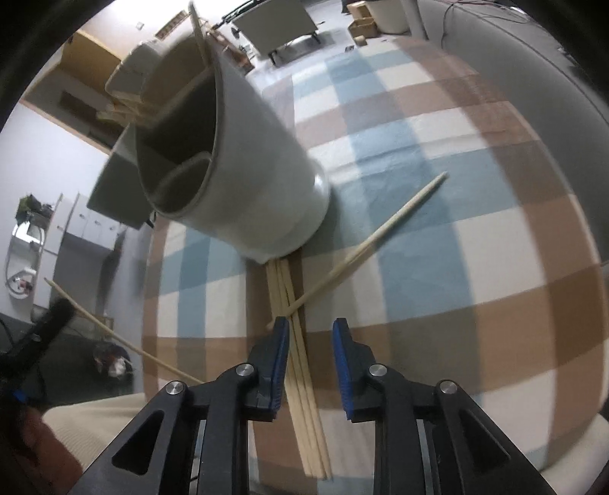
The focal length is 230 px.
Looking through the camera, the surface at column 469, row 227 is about 14.7 cm away.
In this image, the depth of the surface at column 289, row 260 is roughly 21.3 cm.
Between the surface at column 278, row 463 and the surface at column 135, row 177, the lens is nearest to the surface at column 278, row 463.
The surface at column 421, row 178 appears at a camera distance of 17.6 cm.
